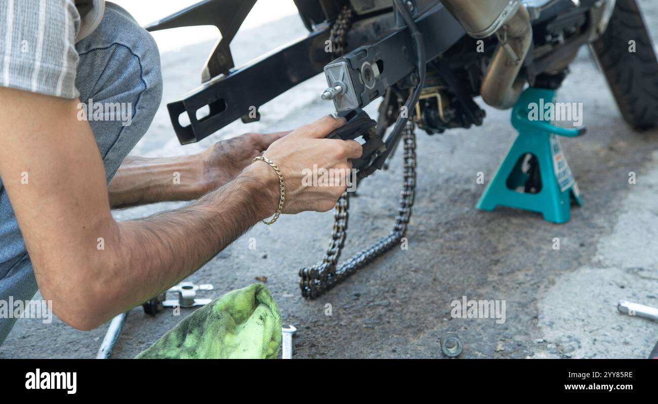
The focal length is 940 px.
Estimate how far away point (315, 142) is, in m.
1.163
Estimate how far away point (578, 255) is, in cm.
160.2
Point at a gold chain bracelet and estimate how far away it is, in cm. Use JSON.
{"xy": [280, 188], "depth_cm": 114.0}
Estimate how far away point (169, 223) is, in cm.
105.2
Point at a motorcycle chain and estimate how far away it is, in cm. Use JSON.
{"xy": [368, 254], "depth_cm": 159.0}
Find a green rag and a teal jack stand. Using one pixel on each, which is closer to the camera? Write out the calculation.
Green rag: pixel (225, 328), depth: about 116.5 cm
Teal jack stand: pixel (541, 156), depth: about 171.7 cm
Compare the depths: 116.5 < 171.7
Answer: green rag
